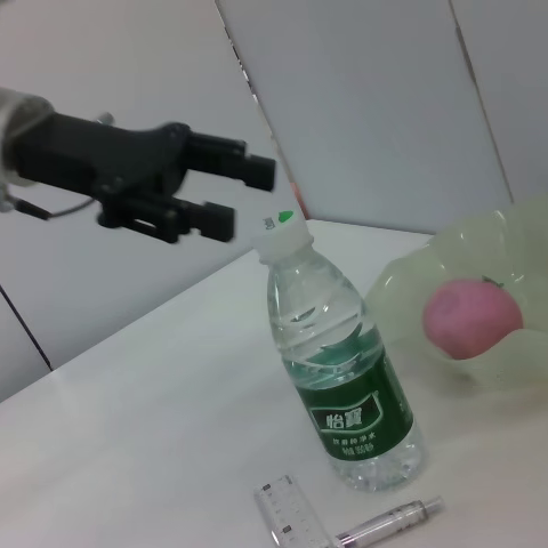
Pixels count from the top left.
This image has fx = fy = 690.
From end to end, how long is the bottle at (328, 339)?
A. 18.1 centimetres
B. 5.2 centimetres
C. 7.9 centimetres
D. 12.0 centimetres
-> A. 18.1 centimetres
